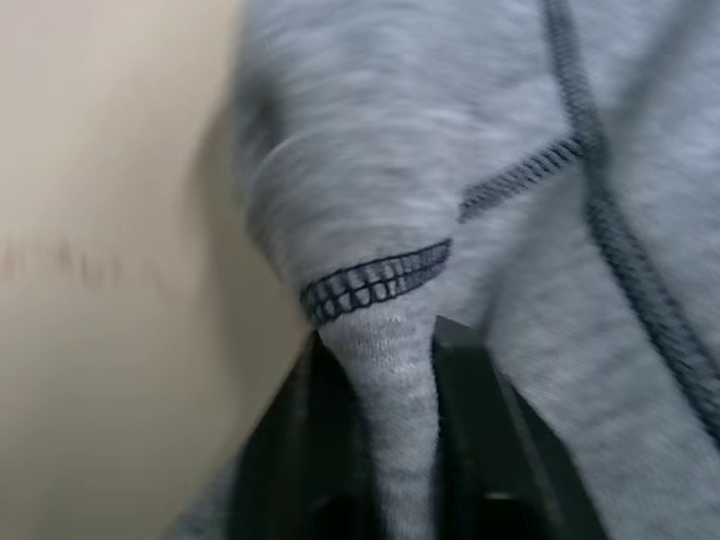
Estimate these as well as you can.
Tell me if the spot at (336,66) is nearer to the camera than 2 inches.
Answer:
no
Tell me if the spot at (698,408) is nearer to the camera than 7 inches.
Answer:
yes
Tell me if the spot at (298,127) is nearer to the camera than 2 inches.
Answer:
no
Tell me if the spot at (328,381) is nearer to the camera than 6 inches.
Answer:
yes
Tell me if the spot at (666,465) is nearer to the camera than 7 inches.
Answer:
yes
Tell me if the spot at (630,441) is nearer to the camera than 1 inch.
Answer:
no
